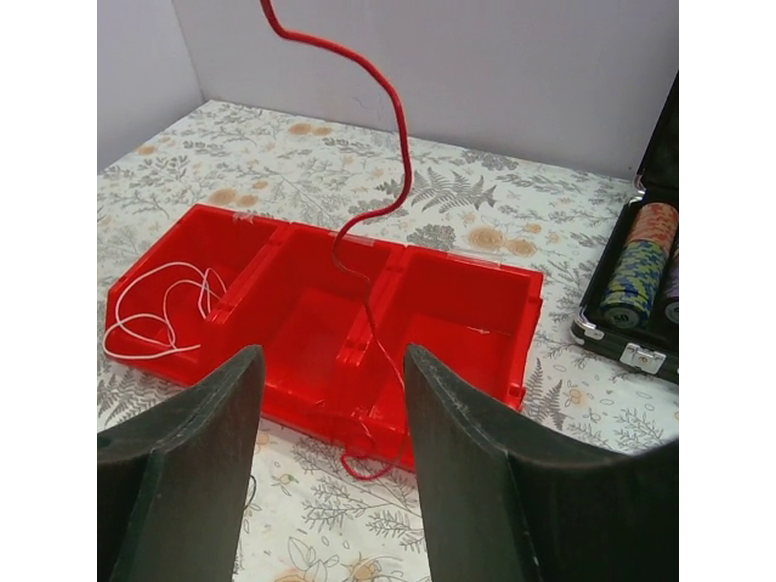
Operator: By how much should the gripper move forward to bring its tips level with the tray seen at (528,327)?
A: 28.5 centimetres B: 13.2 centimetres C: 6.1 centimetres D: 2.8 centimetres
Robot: B
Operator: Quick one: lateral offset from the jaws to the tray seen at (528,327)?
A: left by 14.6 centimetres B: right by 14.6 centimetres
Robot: B
